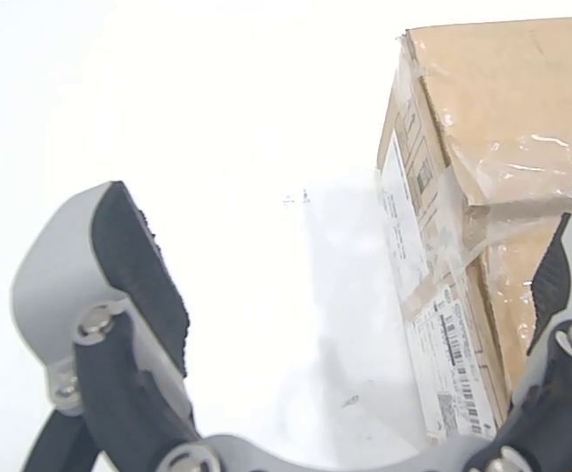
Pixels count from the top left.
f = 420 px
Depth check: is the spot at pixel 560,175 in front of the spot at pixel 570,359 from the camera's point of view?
no
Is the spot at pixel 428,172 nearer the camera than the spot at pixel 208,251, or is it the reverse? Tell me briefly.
It's the spot at pixel 428,172.
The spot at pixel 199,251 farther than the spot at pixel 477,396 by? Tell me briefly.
Estimated 0.17 m.
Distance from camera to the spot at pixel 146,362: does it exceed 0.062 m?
yes
